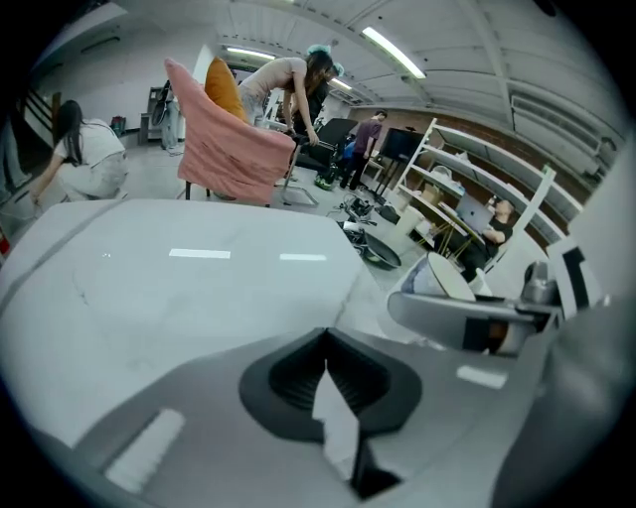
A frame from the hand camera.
Query: What's the z-distance of point column 217, row 209 from the camera? No need to be exact.
Result: The depth of point column 217, row 209 is 303 millimeters.
Query: checking depth order, point column 330, row 256 or point column 319, row 183 nearer the camera?
Result: Looking at point column 330, row 256 and point column 319, row 183, what sits nearer the lens is point column 330, row 256.
Query: For my depth test, please say which of point column 308, row 164 and point column 353, row 170 is the farther object.
Result: Of the pair point column 308, row 164 and point column 353, row 170, the one farther out is point column 353, row 170.
Query: Of the two, point column 426, row 167 and point column 367, row 274, which is closest to the camera?
Result: Weighing point column 426, row 167 against point column 367, row 274 for camera distance, the nearer is point column 367, row 274.
